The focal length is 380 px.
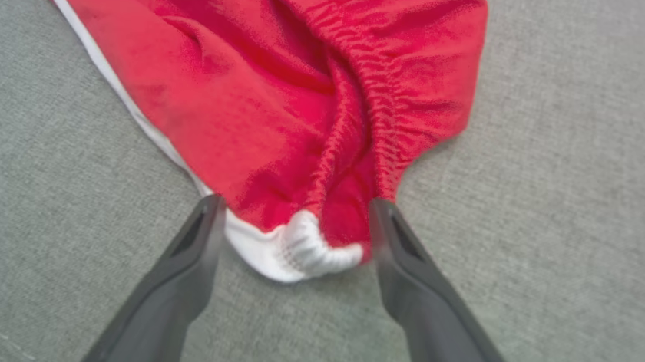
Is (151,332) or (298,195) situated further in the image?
(298,195)

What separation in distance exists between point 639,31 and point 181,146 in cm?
21.7

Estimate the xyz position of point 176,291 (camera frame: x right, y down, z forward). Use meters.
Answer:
(-0.029, 0.022, 0.074)

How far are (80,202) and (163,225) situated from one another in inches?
1.24

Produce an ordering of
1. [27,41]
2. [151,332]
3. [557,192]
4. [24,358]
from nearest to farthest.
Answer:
1. [151,332]
2. [24,358]
3. [557,192]
4. [27,41]

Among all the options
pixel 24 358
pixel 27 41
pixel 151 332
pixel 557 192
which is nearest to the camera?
pixel 151 332

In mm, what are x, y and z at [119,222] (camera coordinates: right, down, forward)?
(-68, 14, 121)

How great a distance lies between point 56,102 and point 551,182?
0.610 ft

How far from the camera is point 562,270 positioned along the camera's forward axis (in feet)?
0.383

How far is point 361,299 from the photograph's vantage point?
11.0 centimetres

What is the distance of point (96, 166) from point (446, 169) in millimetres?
124

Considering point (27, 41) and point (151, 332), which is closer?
point (151, 332)

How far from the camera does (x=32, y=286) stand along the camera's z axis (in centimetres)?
11.0

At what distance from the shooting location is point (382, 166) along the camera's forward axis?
124mm

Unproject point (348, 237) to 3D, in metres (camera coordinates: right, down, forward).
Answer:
(0.008, 0.018, 0.118)

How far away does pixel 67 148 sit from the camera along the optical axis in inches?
5.24

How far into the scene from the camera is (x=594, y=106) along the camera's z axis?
151 millimetres

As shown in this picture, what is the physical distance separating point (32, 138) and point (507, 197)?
0.172 metres

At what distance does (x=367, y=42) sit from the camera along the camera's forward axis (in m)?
0.139

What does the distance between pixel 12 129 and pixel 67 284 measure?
0.229 ft

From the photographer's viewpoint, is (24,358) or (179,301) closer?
(179,301)

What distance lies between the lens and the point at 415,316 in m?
0.078

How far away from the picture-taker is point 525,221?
0.407 ft
